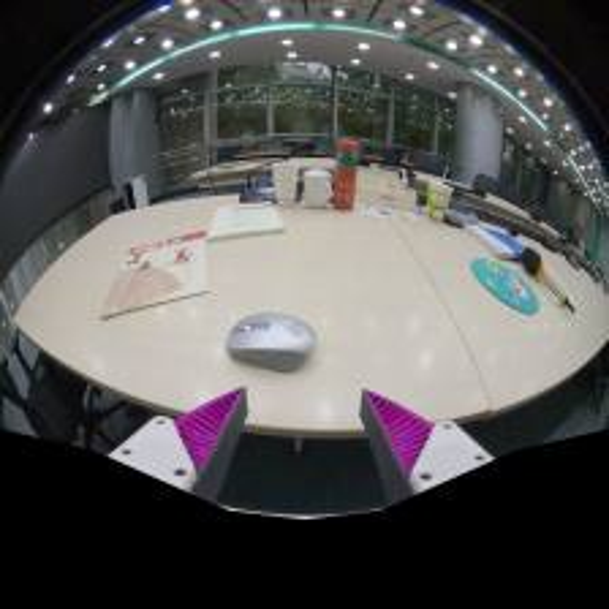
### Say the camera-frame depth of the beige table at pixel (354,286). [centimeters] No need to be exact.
approx. 37 centimeters

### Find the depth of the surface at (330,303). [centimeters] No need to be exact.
approx. 34 centimeters

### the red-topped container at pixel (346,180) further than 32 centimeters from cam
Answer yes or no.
yes

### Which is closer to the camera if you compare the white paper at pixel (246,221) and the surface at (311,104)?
the white paper at pixel (246,221)

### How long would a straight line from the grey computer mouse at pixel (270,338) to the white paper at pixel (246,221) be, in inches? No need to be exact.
approx. 17 inches

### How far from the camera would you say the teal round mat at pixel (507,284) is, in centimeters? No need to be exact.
approx. 40 centimeters

